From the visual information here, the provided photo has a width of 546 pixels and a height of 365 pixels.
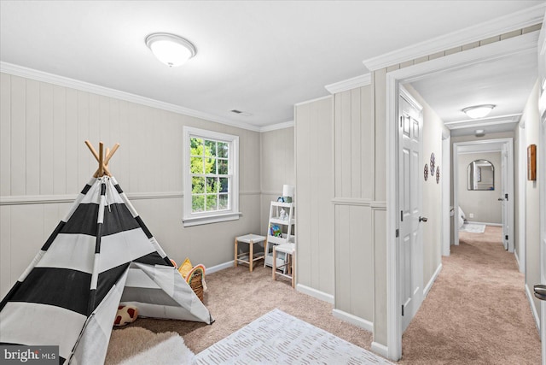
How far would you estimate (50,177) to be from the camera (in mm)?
2596

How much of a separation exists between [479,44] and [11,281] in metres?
4.24

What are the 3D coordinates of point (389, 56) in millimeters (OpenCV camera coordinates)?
(942, -1015, 2125)

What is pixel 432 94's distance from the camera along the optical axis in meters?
3.02

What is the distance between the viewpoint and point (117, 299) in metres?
2.00

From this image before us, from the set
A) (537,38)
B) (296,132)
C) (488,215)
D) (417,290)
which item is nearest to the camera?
(537,38)

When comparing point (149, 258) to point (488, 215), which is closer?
point (149, 258)

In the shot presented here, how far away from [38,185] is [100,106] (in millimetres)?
1020

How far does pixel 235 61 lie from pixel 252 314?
251cm

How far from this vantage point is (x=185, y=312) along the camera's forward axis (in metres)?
2.58

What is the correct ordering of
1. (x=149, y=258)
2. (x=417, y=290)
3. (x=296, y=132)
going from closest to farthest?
(x=149, y=258), (x=417, y=290), (x=296, y=132)

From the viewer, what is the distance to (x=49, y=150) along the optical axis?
8.48 feet

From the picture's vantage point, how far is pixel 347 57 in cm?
219

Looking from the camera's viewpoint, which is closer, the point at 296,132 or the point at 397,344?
the point at 397,344

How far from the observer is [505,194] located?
207 inches

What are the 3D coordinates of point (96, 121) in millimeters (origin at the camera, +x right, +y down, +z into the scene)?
(-1948, -670, 2904)

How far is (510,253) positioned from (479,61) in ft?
16.7

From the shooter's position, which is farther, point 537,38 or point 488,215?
point 488,215

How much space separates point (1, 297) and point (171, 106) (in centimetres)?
261

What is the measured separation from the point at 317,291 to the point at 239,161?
2.41 metres

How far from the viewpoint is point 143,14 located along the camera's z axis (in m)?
1.63

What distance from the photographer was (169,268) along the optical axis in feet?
7.95

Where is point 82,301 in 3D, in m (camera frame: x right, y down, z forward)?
(-1.35, 0.84, 1.86)
